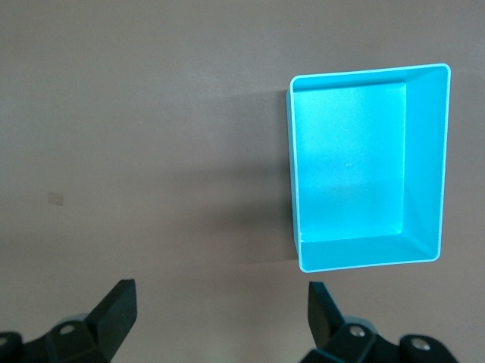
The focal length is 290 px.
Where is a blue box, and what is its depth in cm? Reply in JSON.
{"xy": [367, 130], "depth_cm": 55.2}
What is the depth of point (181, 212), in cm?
57.7
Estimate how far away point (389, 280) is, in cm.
61.1
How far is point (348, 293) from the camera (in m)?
0.615
